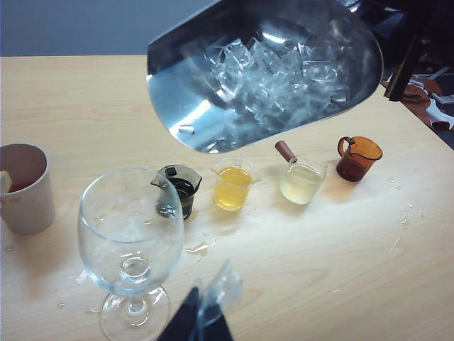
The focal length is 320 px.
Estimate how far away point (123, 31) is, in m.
0.69
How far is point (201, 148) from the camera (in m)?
0.18
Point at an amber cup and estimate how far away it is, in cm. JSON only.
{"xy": [363, 152], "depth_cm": 55.0}
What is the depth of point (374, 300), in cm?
43.0
